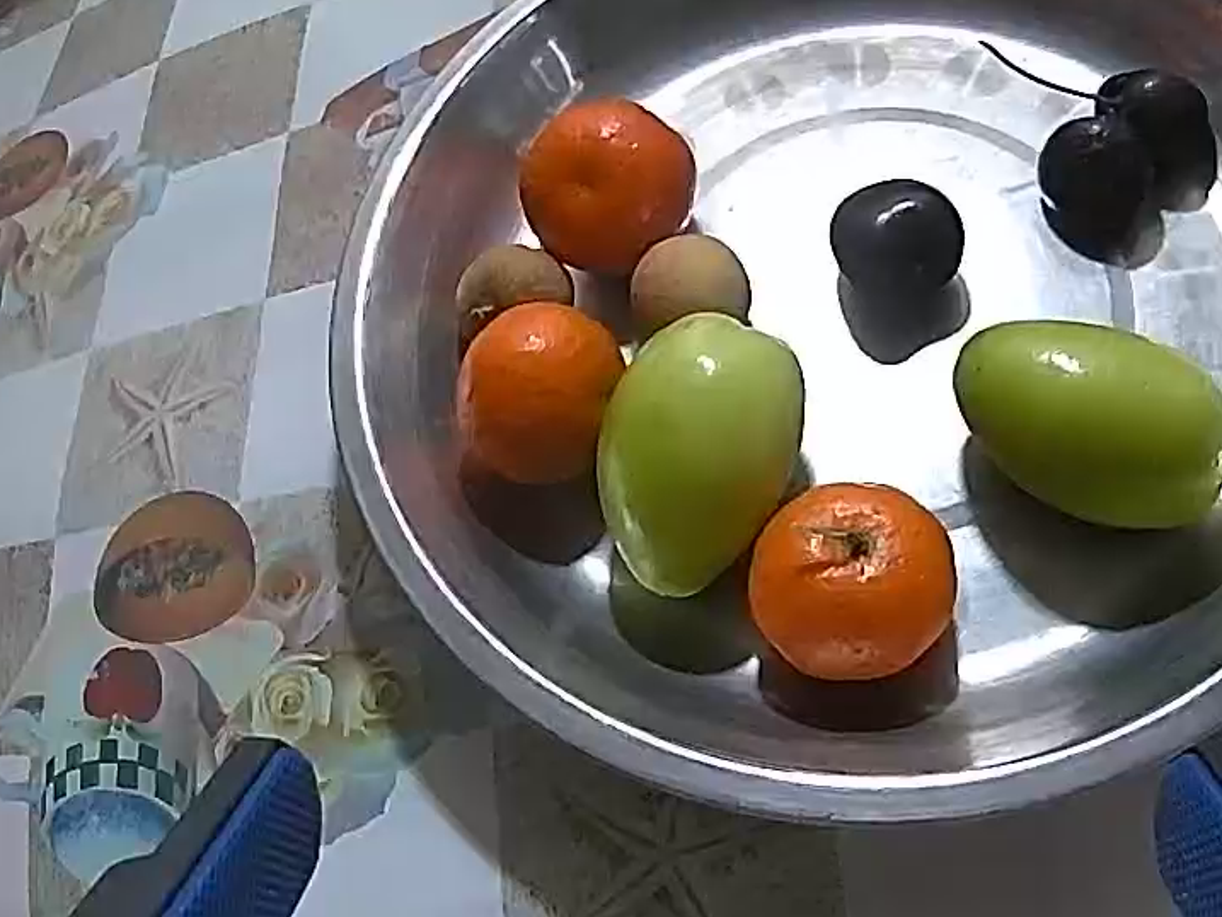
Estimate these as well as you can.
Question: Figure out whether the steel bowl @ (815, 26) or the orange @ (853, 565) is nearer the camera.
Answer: the orange

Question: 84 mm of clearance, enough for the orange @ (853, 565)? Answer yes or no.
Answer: yes

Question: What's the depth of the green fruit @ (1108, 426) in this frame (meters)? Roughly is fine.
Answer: approx. 0.18 m

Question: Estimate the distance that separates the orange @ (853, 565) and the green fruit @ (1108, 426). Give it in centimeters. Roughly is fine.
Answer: approx. 5 cm

